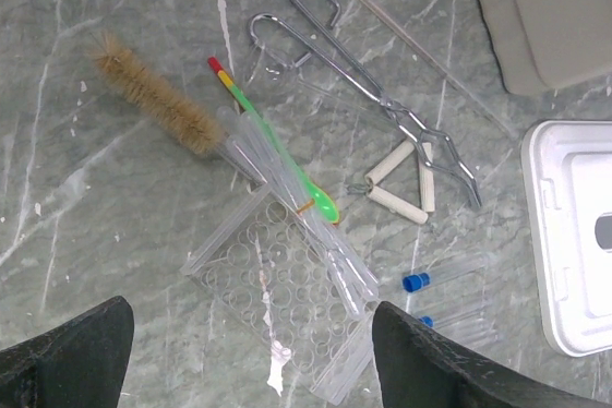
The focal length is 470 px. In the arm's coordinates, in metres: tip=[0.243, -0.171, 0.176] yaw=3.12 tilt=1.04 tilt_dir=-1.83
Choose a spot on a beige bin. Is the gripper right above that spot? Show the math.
Beige bin: at (568, 32)
Where the gripper would land: (163, 305)
Offset right in the picture ≈ 0.274 m
Offset up in the picture ≈ 0.203 m
Picture right, in the arm's axes = (cos(yaw), sin(yaw)) = (cos(3.12), sin(3.12)) = (-1.000, 0.022)
Picture up, in the arm's axes = (-sin(yaw), cos(yaw)) = (-0.022, -1.000)
Move = offset right · picture right + offset up · picture up = 0.274 · (-1.000, 0.022) + 0.203 · (-0.022, -1.000) = (-0.278, -0.197) m
Goal = tip + move = (0.243, -0.171) + (-0.278, -0.197) = (-0.035, -0.368) m
Distance to move = √((-0.278)² + (-0.197)²) = 0.341 m
Lined up (within 0.02 m)? 0.341 ≥ 0.02, so no
